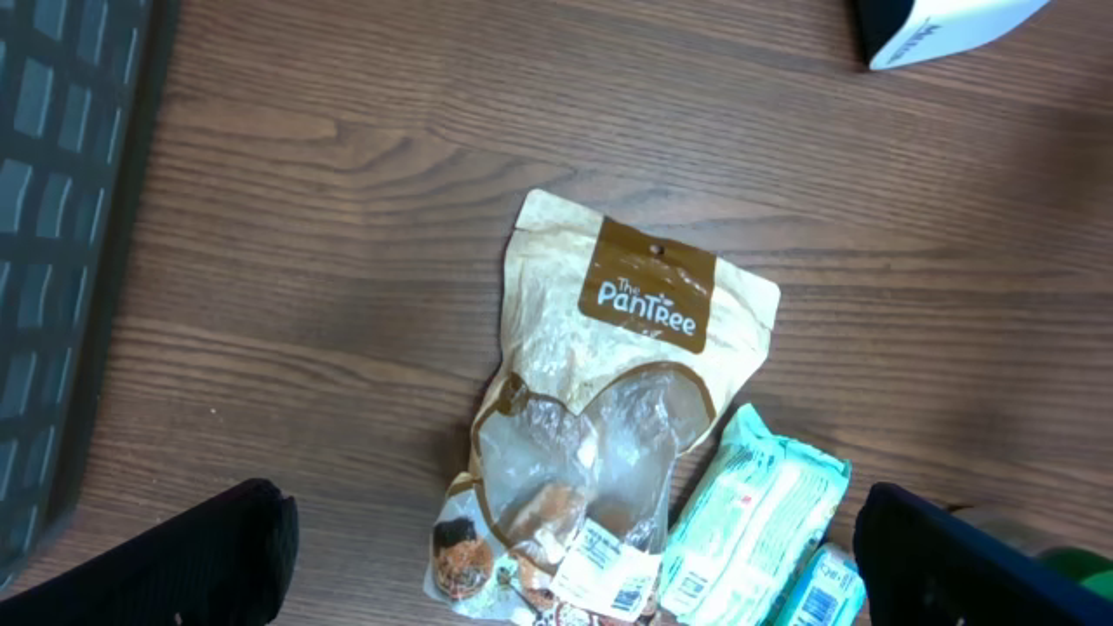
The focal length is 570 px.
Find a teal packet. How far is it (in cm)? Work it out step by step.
Pixel: (759, 512)
Endpoints: (691, 500), (800, 558)
Size in the image = sqrt((800 - 691)^2 + (558 - 500)^2) = 123 px
True size ≈ 6.7 cm
Depth = focal length * true size / size in the image = 570 * 6.7 / 123 = 31.0 cm
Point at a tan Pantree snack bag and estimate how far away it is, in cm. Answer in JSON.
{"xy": [639, 319], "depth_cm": 28.6}
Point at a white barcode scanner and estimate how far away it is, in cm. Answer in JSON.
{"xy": [917, 32], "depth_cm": 29.1}
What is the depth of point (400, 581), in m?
0.310
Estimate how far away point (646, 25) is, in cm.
31.9
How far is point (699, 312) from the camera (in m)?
0.297
